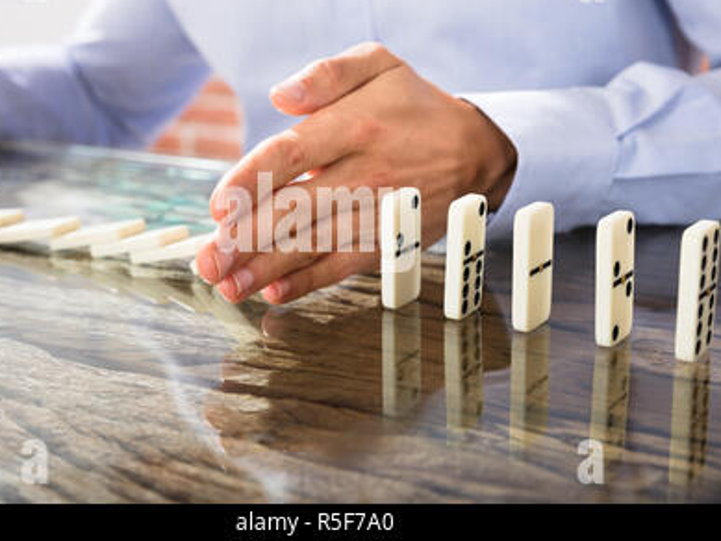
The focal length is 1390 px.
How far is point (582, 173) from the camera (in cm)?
71.7
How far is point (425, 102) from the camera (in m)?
0.679
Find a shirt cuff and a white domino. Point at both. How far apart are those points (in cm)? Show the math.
Shirt cuff: at (555, 152), depth ~ 70.3 cm
White domino: at (697, 288), depth ~ 54.7 cm
Difference in the image plane ~ 7.0 cm
Depth difference = 70.3 - 54.7 = 15.6 cm
Distance = sqrt(difference in the image plane**2 + depth difference**2) = sqrt(7.0**2 + 15.6**2) = 17.1 cm
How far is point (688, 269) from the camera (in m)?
0.547
